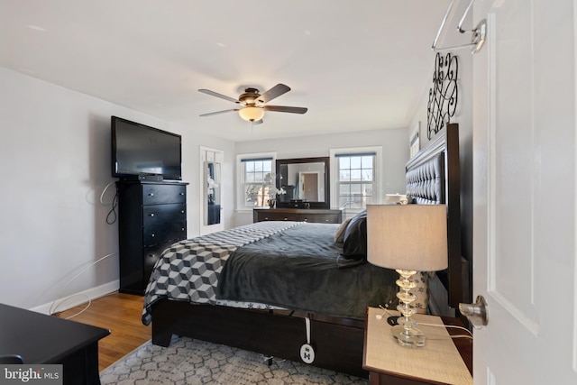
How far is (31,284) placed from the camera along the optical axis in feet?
8.86

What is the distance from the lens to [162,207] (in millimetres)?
3646

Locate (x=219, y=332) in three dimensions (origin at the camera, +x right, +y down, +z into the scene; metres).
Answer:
(-0.52, 1.06, 2.00)

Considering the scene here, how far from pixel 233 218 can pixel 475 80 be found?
5.74 m

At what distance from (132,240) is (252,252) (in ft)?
7.31

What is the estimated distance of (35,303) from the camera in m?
2.73

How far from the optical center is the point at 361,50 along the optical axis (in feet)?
7.26

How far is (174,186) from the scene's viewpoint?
3.85 metres

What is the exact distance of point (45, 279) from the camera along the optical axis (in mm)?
2814

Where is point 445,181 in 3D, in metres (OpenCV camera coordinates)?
(0.86, -0.06, 1.45)

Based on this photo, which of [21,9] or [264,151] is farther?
[264,151]

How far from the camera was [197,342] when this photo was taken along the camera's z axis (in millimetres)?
2232

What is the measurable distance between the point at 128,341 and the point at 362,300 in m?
2.04

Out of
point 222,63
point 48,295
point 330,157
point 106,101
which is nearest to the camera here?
point 222,63

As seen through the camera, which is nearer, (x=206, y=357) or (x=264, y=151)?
(x=206, y=357)

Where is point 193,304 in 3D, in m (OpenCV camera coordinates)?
(-0.74, 0.87, 2.06)

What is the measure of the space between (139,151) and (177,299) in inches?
90.8

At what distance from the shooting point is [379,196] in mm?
5055

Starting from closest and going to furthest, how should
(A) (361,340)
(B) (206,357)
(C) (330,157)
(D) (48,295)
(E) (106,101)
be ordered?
(A) (361,340) < (B) (206,357) < (D) (48,295) < (E) (106,101) < (C) (330,157)

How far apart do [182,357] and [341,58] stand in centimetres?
276

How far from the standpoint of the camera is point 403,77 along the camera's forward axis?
9.00 ft

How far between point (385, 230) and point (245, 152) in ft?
17.2

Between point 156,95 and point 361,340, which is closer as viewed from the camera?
point 361,340
